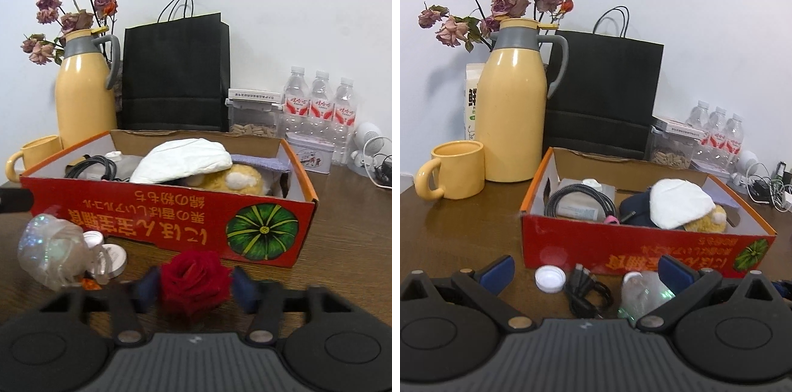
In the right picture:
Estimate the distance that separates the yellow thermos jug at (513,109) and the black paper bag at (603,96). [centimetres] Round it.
approximately 21 centimetres

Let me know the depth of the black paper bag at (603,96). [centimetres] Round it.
approximately 46 centimetres

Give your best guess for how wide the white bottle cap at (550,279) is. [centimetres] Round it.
approximately 3 centimetres

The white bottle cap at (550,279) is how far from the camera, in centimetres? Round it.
approximately 21 centimetres

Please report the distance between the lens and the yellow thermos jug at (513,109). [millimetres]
approximately 345 millimetres

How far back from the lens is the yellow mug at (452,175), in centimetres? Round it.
approximately 30 centimetres

